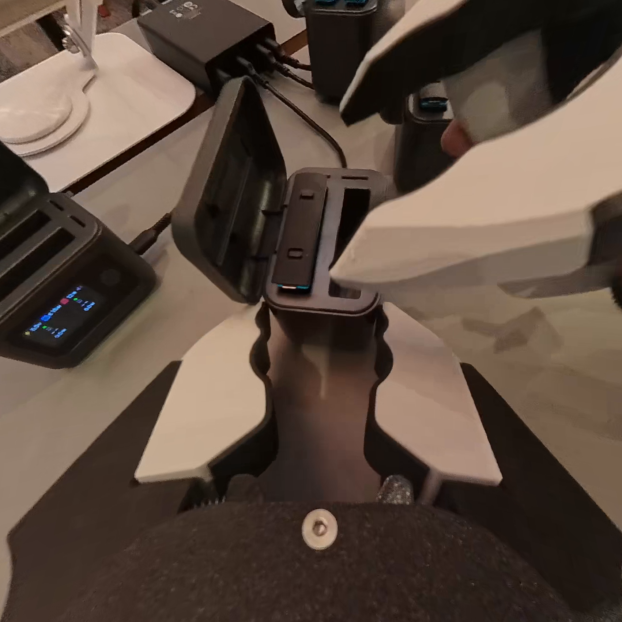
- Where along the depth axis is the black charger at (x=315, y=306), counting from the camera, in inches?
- 4.5 inches
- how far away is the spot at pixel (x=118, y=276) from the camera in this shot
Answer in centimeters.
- 16.1 centimeters
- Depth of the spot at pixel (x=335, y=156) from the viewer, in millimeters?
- 216 millimeters
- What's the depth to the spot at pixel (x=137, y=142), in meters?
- 0.242 meters
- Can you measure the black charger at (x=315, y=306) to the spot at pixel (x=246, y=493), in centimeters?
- 7.0 centimeters
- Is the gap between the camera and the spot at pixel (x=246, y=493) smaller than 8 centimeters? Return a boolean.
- true
